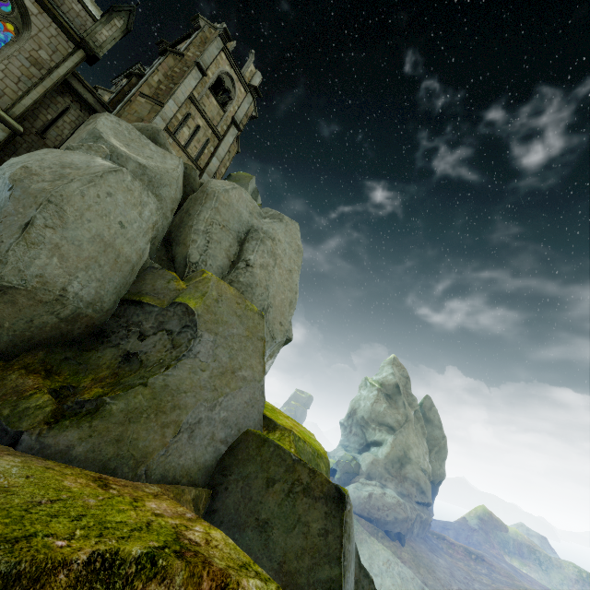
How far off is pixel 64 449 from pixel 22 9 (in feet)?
67.3

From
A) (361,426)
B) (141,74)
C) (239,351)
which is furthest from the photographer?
(361,426)

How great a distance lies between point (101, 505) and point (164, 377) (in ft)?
12.1

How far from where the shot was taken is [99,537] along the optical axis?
12.0 ft

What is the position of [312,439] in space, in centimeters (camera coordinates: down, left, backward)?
(564, -70, -1154)

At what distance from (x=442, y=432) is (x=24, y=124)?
72115mm

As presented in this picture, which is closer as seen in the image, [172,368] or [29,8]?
[172,368]

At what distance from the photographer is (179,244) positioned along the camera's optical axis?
14.1 meters

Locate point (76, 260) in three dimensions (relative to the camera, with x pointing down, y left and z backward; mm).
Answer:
(-941, 5961, -8031)

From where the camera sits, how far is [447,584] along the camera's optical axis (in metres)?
33.1

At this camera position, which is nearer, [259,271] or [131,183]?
[131,183]

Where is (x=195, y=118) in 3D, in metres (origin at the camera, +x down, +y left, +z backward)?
(-12.15, 6.82, -20.30)

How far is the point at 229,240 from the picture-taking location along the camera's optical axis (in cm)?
1554

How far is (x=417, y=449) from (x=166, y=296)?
53.3m

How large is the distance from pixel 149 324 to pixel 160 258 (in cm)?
513

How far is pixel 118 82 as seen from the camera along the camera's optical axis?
34.1m

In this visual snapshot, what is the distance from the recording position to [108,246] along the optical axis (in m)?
8.83

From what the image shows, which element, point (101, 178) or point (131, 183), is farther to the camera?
point (131, 183)

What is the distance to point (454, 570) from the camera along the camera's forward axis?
36.4 meters

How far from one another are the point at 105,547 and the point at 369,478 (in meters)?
49.4

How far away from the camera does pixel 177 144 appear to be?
62.4 ft

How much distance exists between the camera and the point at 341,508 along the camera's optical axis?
745 cm

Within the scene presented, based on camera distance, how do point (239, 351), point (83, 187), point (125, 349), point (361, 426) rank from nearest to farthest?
point (83, 187), point (125, 349), point (239, 351), point (361, 426)
